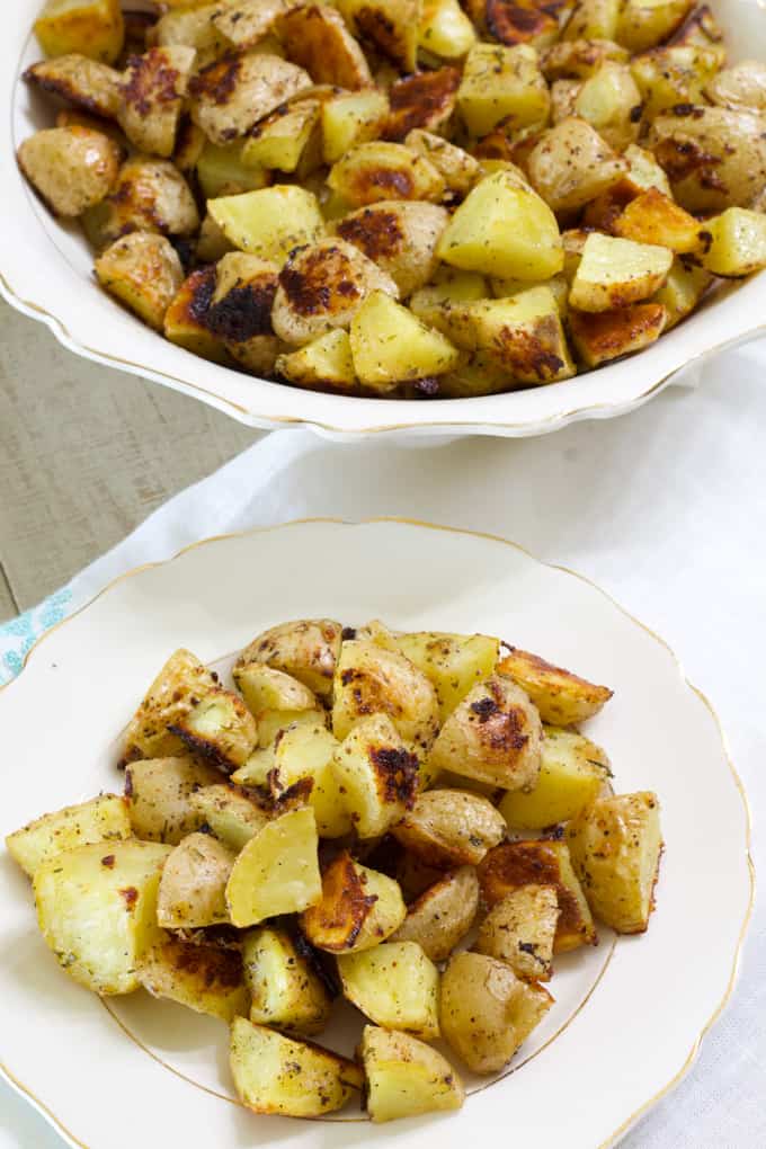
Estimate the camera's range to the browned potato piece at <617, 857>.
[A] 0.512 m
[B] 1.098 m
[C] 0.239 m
A
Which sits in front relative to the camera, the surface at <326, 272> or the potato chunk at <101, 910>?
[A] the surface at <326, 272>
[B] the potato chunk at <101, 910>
B
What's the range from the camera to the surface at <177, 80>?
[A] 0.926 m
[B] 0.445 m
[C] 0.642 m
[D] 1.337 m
C
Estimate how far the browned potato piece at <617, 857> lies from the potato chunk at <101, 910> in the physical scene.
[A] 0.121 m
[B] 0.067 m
A
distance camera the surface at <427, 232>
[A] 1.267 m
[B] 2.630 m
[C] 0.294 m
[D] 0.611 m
D
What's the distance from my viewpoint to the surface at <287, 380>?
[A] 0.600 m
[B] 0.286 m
A
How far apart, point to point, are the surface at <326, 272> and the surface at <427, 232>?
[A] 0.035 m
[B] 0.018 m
A
